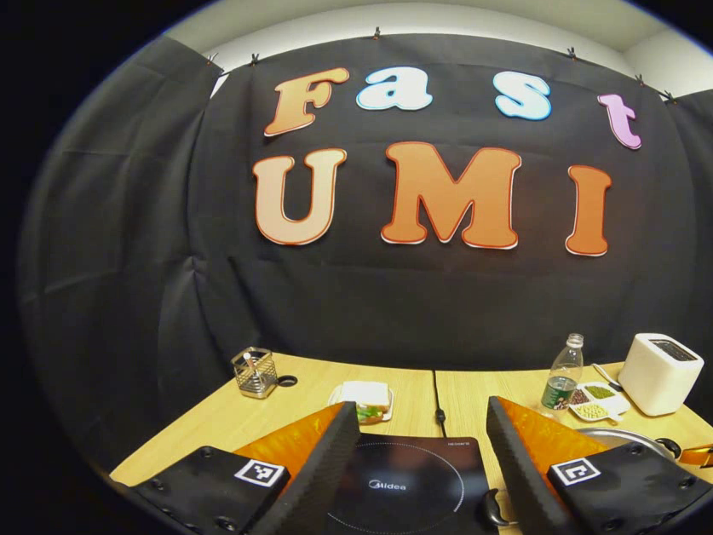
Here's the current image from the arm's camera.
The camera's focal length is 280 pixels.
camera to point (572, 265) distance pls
55.2 centimeters.

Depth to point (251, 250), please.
85.2 centimeters.

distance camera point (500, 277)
62.6 centimeters.

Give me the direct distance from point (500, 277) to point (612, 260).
35.6 centimeters.

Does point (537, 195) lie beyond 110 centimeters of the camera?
No.

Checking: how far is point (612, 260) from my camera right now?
50.5 centimeters.

